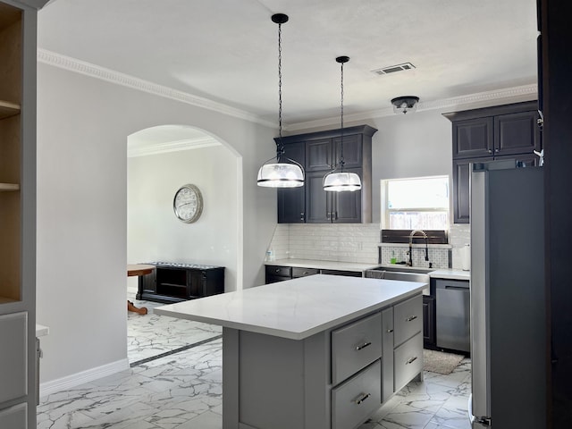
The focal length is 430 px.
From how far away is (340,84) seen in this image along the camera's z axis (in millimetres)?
4520

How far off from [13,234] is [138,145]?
6445 mm

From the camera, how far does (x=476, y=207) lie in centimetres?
143

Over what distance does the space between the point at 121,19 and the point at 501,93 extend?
389 centimetres

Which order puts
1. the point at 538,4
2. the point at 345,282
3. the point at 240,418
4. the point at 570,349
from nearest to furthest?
1. the point at 570,349
2. the point at 538,4
3. the point at 240,418
4. the point at 345,282

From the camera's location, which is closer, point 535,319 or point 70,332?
point 535,319

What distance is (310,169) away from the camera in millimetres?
5953

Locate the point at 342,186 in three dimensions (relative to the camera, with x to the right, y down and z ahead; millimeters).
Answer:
(482, -239, 3676)

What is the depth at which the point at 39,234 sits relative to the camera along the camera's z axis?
3582 mm

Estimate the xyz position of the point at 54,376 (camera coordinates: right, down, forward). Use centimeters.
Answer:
(-195, 137, 365)

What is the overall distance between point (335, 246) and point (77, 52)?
390 cm

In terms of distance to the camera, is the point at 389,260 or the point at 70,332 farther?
the point at 389,260

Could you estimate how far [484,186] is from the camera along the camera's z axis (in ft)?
4.67

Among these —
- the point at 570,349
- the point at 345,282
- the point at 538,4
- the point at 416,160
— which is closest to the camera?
the point at 570,349

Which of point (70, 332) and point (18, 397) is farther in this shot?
point (70, 332)

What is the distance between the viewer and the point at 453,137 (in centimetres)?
484

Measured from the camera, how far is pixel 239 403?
2701mm

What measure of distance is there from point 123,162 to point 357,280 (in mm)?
2503

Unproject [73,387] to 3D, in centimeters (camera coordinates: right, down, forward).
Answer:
(-183, 149, 374)

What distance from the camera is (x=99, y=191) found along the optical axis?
13.2 ft

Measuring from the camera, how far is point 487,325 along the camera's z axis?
1393 millimetres

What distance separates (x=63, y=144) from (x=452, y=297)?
404cm

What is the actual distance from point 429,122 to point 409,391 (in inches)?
125
